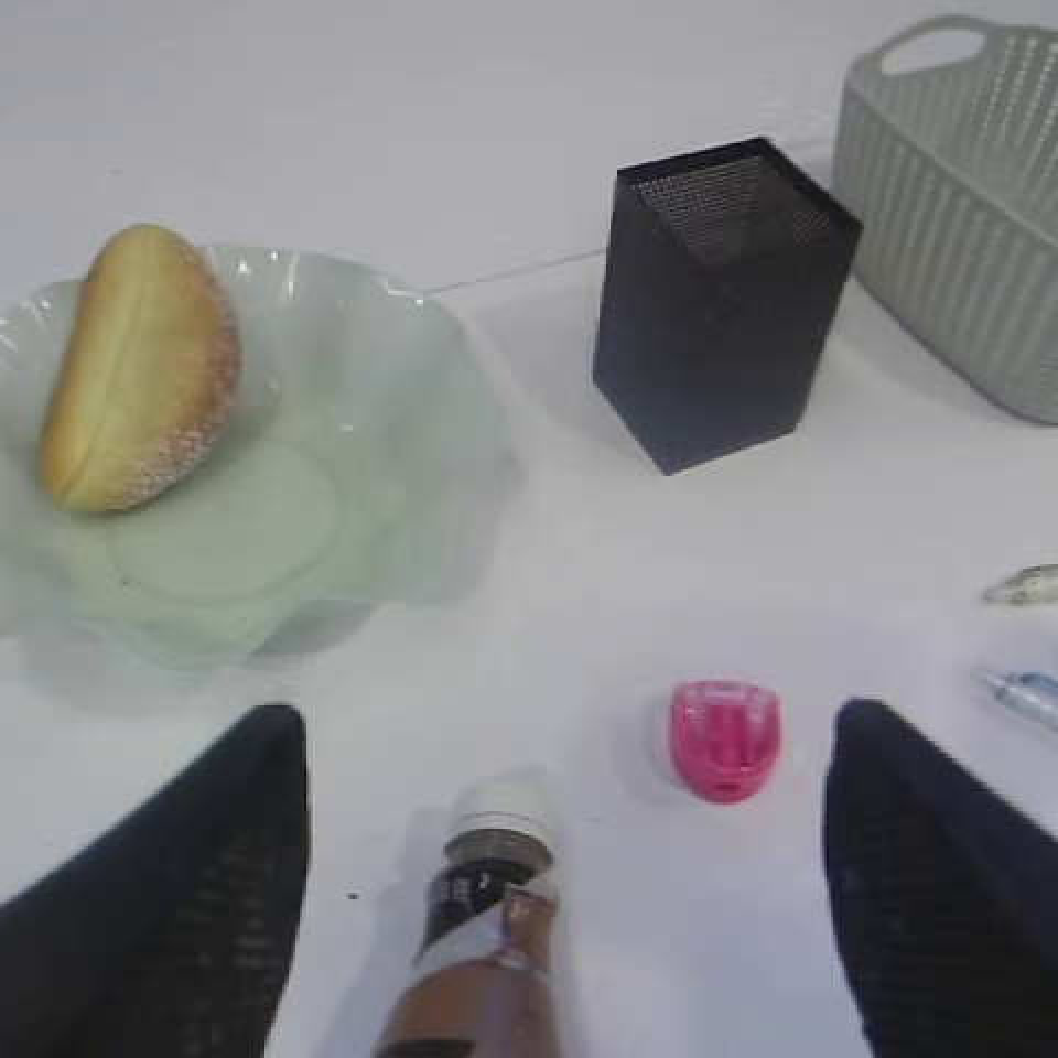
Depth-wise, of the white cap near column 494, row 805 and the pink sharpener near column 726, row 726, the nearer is the white cap.
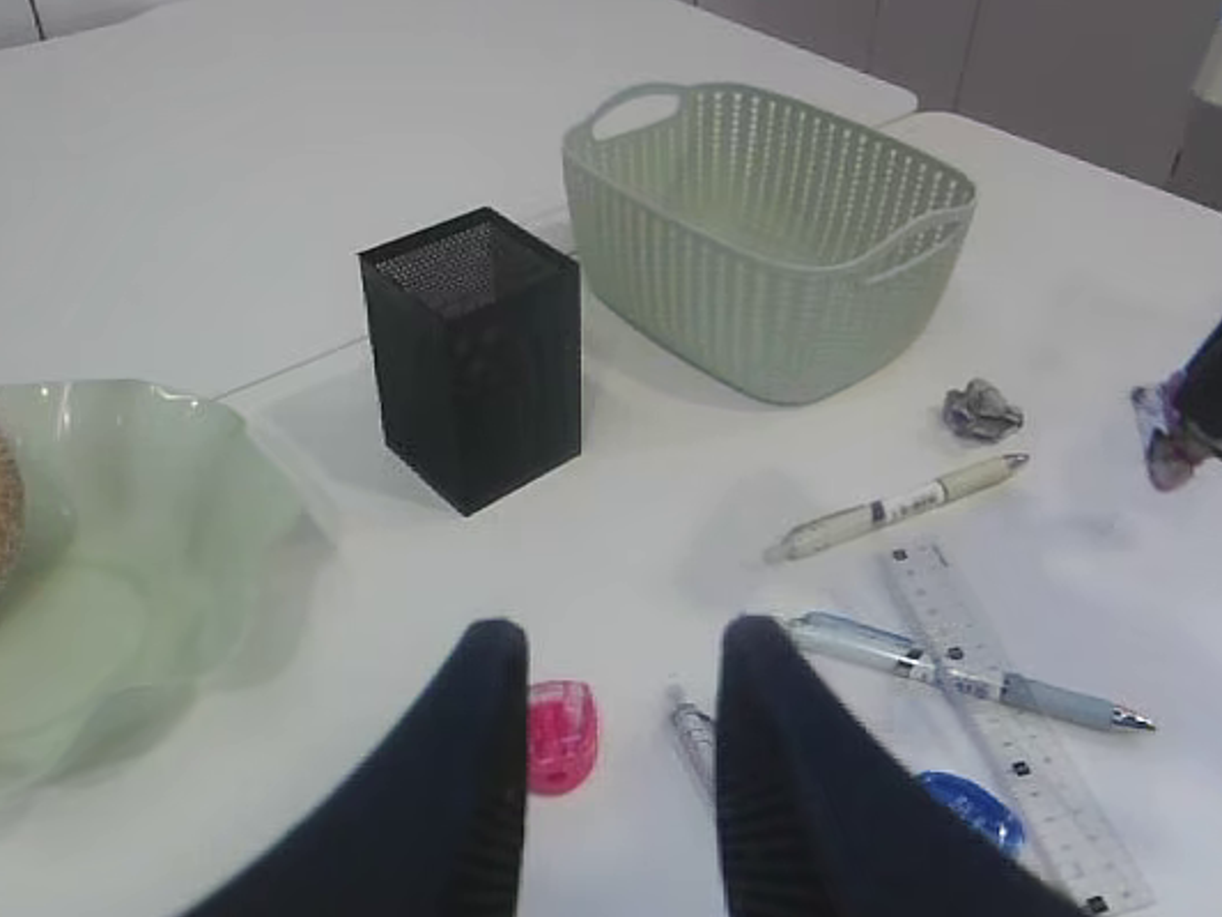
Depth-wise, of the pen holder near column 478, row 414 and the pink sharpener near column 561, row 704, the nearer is the pink sharpener.
